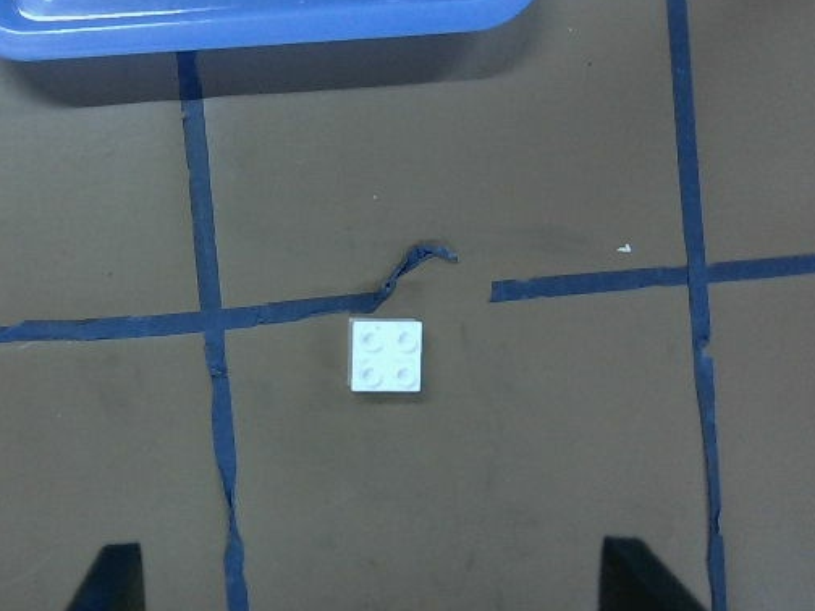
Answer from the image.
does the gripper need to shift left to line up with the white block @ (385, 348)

no

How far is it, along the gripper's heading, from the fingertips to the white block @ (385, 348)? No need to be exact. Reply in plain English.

For the fingertips to be even with the white block @ (385, 348), the arm must advance 18 cm.

